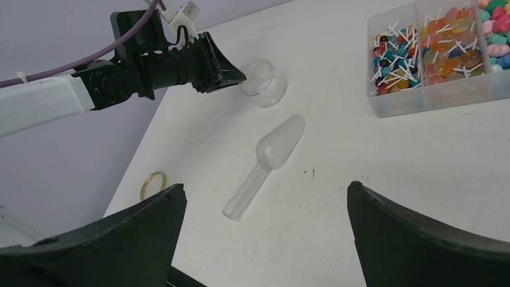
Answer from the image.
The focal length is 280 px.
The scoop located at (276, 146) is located 35 centimeters from the end effector's fingertips.
